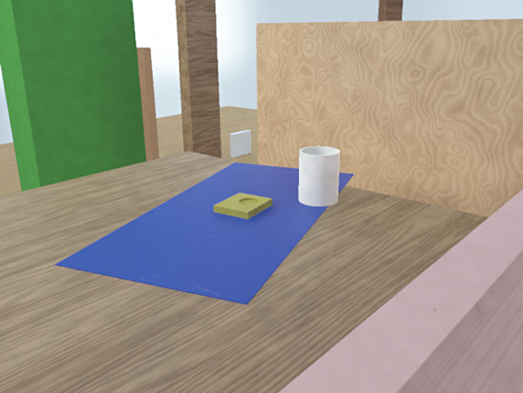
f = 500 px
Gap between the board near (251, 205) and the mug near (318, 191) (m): 0.05
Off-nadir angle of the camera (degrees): 71
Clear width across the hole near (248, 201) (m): 0.03
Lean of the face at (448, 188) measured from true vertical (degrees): 0
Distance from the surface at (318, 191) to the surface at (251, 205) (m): 0.12
